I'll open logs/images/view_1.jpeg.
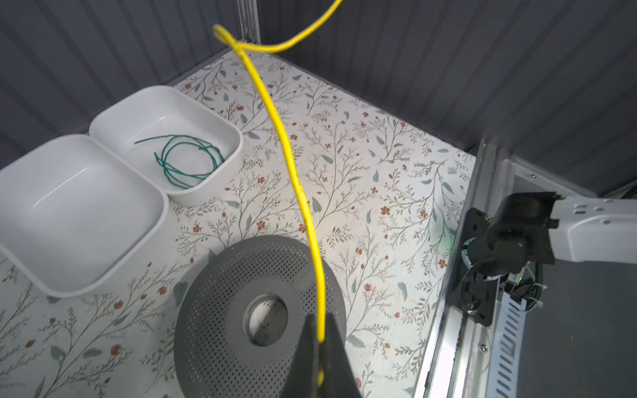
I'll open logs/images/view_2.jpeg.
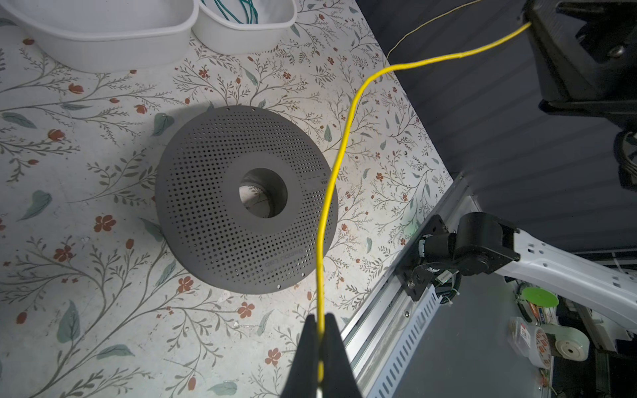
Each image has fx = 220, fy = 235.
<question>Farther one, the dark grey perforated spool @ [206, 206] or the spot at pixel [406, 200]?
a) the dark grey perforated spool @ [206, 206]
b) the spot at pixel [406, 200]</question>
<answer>b</answer>
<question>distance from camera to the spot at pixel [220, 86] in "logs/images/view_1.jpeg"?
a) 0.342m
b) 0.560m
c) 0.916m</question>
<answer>b</answer>
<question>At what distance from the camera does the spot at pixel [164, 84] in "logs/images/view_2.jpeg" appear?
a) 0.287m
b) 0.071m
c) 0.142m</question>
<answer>a</answer>
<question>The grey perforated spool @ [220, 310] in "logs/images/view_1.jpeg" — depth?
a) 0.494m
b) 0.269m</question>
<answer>b</answer>
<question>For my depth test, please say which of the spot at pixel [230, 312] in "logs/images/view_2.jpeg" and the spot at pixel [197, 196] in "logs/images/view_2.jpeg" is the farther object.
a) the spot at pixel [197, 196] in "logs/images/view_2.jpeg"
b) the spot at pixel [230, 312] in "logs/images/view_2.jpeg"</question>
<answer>b</answer>
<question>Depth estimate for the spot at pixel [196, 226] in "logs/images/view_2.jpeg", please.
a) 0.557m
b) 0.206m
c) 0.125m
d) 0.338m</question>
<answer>b</answer>
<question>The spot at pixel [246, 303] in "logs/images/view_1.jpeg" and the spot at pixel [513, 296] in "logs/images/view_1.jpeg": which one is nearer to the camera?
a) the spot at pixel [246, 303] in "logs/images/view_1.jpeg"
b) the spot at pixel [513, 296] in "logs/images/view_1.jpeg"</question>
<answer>a</answer>
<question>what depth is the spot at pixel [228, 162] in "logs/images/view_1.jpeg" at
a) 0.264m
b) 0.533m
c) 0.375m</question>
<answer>c</answer>
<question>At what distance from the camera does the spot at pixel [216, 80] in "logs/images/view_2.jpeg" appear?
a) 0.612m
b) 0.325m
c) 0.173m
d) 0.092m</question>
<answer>b</answer>
